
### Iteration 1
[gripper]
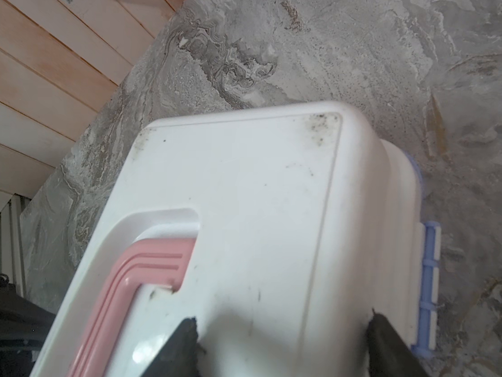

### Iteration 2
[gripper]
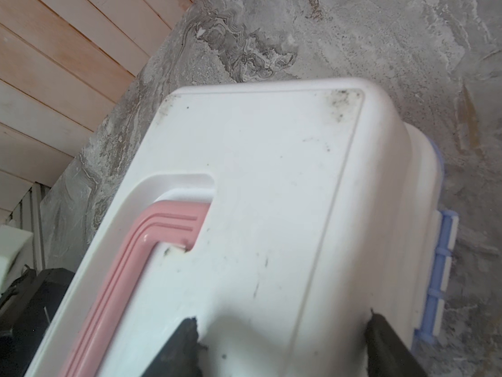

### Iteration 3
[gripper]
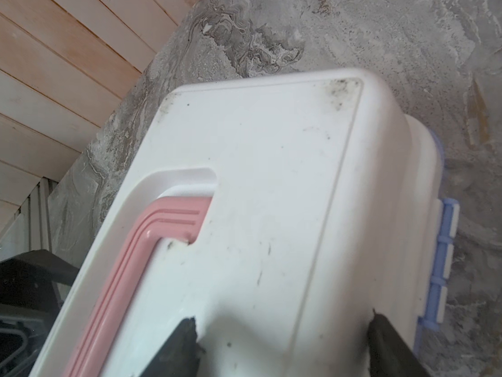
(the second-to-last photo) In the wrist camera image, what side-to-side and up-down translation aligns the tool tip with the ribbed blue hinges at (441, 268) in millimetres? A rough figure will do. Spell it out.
right: sixty-four millimetres and up: three millimetres
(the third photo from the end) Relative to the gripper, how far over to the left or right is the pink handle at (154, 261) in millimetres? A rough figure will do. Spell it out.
left: fifty millimetres
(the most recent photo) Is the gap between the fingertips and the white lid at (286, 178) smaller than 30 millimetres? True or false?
false
